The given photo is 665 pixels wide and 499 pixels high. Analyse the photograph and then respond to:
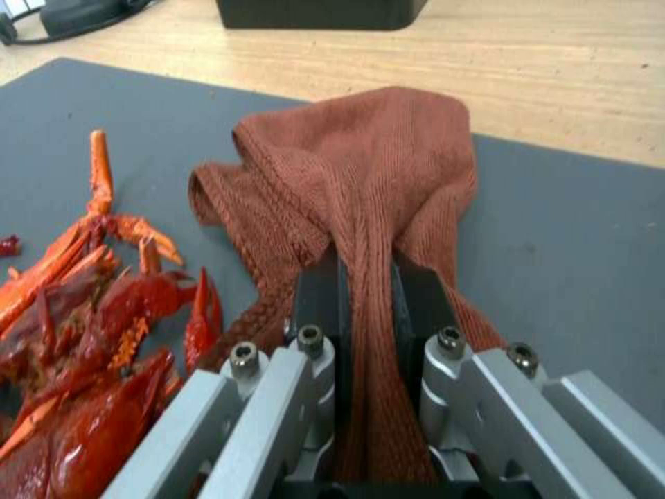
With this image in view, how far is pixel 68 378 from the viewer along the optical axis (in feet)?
0.38

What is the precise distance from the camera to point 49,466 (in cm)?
9.3

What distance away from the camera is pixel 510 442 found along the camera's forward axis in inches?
2.50

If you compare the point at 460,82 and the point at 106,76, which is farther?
the point at 106,76

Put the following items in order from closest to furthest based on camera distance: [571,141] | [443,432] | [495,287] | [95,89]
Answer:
[443,432] → [495,287] → [571,141] → [95,89]

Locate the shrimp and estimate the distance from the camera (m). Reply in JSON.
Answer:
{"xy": [97, 326], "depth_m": 0.127}

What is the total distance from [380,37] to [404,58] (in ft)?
0.15

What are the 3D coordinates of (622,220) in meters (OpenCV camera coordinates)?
(0.123, -0.010, 0.143)

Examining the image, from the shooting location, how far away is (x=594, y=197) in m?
0.15

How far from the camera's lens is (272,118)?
17.4cm

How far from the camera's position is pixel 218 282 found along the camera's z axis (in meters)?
0.15

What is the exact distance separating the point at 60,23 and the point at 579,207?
647 mm

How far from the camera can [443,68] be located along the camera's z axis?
0.827 feet

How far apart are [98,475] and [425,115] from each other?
0.568 ft

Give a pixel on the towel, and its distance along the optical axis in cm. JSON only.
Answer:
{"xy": [361, 202], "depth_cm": 13.6}

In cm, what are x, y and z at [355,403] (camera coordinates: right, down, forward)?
(0.6, 3.4, 10.0)

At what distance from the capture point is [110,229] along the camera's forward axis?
0.598 ft

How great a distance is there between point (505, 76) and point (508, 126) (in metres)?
0.05

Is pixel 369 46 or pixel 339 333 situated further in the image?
pixel 369 46
